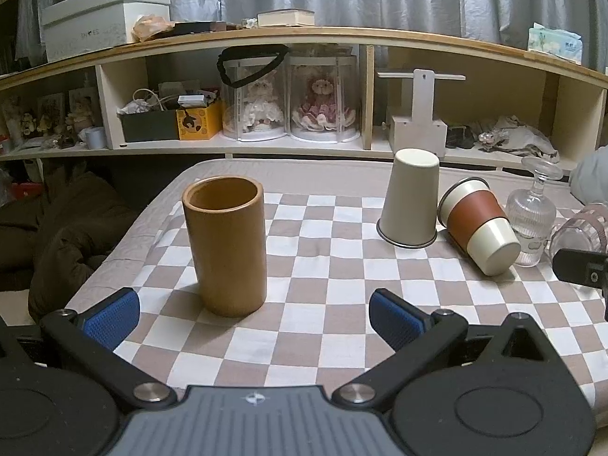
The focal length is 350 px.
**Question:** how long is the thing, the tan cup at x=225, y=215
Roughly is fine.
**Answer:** 14cm

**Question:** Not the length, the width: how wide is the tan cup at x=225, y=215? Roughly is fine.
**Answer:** 7cm

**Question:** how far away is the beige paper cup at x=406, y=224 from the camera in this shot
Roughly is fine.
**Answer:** 40cm

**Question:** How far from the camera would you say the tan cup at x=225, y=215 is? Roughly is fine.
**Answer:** 28cm

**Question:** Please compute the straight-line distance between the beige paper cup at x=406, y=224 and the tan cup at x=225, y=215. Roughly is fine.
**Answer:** 25cm

